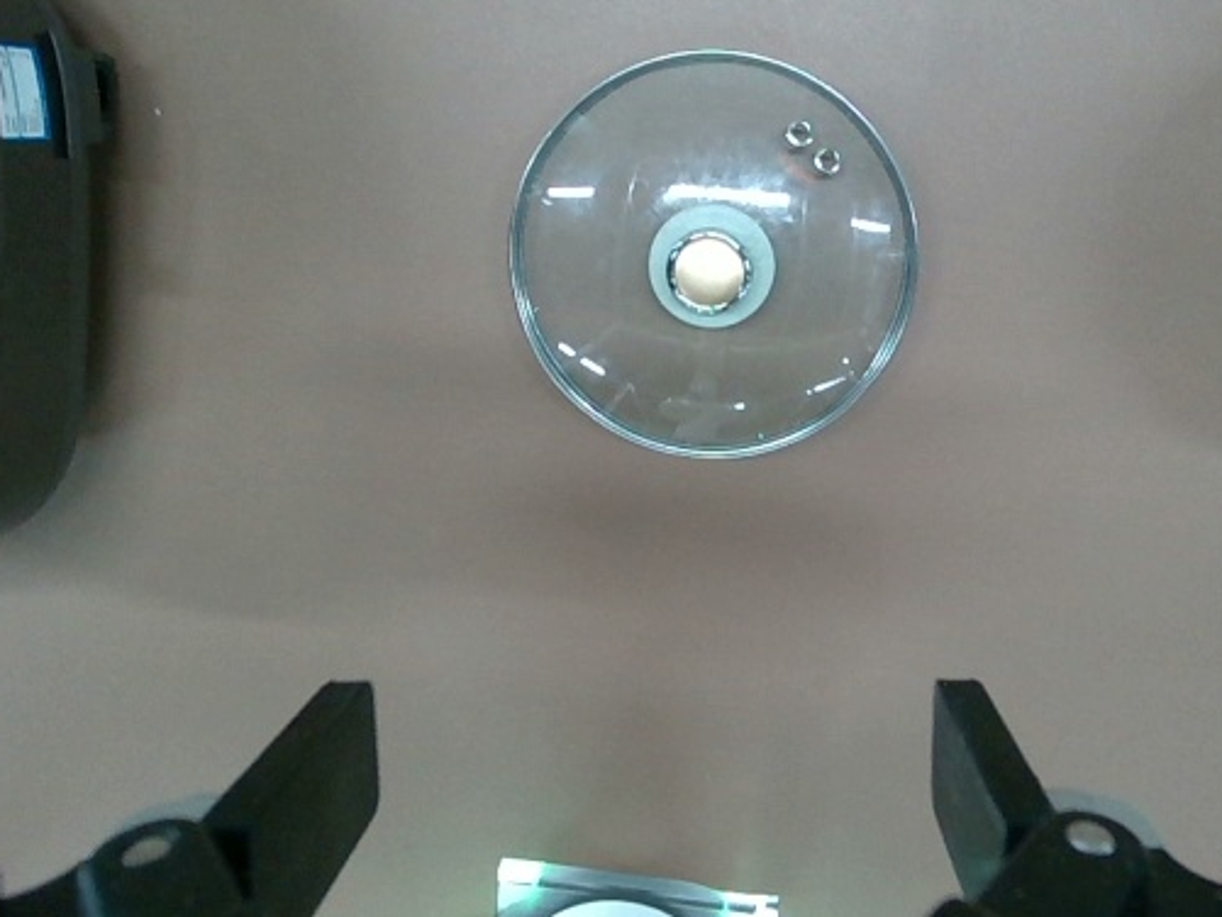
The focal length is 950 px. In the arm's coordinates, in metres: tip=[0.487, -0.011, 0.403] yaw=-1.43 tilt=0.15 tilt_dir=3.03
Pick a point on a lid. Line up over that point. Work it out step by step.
Lid: at (713, 254)
Where the gripper would land: (724, 298)
Error right in the picture ≈ -0.006 m
Error up in the picture ≈ 0.025 m
Picture right, in the arm's axes = (cos(yaw), sin(yaw)) = (cos(-1.43), sin(-1.43)) = (0.140, -0.990)
Picture up, in the arm's axes = (-sin(yaw), cos(yaw)) = (0.990, 0.140)
Move = error right × picture right + error up × picture up = -0.006 × (0.140, -0.990) + 0.025 × (0.990, 0.140) = (0.024, 0.009) m
Target = tip + move = (0.487, -0.011) + (0.024, 0.009) = (0.511, -0.002) m
Length of the move = √(0.024² + 0.009²) = 0.026 m
Lined up to begin with (within 0.02 m)? 0.026 ≥ 0.02, so no
